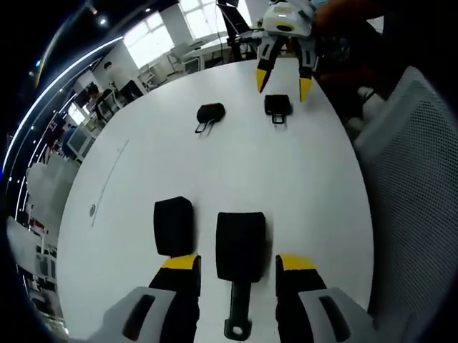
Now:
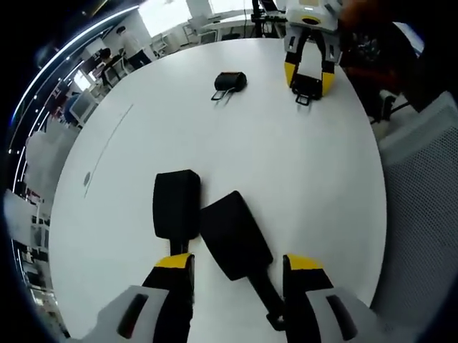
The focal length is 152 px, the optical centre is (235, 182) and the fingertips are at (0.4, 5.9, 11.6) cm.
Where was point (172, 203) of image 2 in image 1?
[170, 225]
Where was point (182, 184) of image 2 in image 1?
[177, 209]
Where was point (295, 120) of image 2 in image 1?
[274, 139]
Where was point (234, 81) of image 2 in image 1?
[213, 112]
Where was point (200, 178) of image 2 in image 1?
[191, 203]
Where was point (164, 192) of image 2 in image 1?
[162, 217]
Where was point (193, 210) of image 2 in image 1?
[188, 230]
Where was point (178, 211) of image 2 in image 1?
[175, 231]
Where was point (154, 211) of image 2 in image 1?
[156, 233]
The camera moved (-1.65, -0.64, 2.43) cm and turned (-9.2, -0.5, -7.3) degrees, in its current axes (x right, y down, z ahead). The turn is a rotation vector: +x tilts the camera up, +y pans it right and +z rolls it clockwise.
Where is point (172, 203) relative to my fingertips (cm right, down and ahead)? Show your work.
In image 1: (170, 225)
Lens distortion: too large to triangulate
Depth by eye ≈ 14.4 cm
Right of the camera ≈ -6.4 cm
Down from the camera ≈ 2.1 cm
From the fingertips = (right, down, depth) - fingertips = (-6.4, 2.1, 14.4) - (0.4, 5.9, 11.6) = (-6.8, -3.8, 2.8) cm
Would closing now pinch that exact spot? no
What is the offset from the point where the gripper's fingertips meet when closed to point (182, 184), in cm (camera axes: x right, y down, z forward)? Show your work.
In image 1: (177, 209)
Lens distortion: small
With the camera's turn undone = (177, 209) rotated by (9.2, 0.5, 7.3) degrees = (178, 177)
Disparity in y = 177 - 184 = -7 px, too small to triangulate
Depth by eye ≈ 14.8 cm
Right of the camera ≈ -5.4 cm
Down from the camera ≈ 0.2 cm
From the fingertips = (right, down, depth) - fingertips = (-5.4, 0.2, 14.8) - (0.4, 5.9, 11.6) = (-5.8, -5.7, 3.2) cm
Would closing now pinch that exact spot? no
